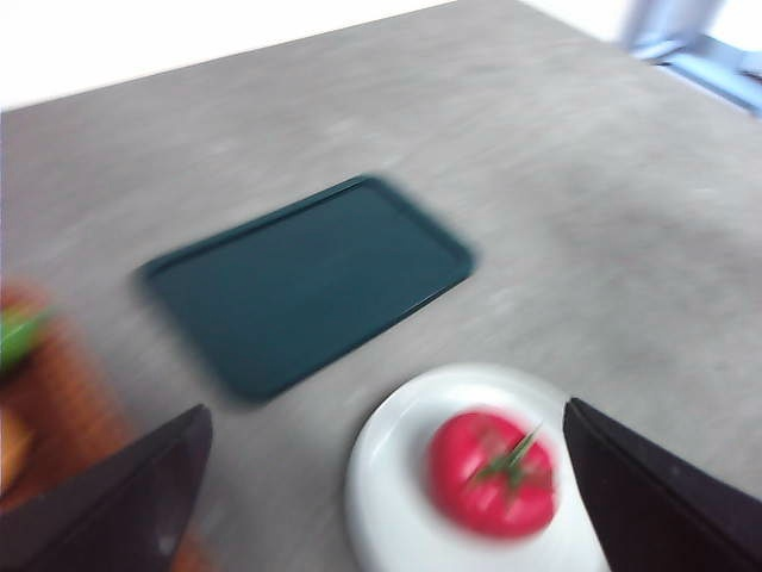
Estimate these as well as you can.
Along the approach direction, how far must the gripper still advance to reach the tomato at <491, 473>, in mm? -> ~157 mm
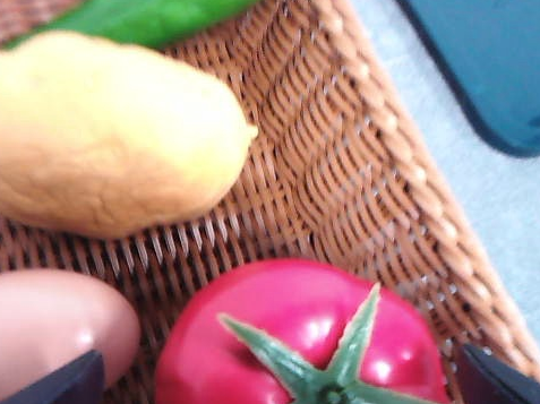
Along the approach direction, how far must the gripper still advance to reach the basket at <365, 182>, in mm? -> ~72 mm
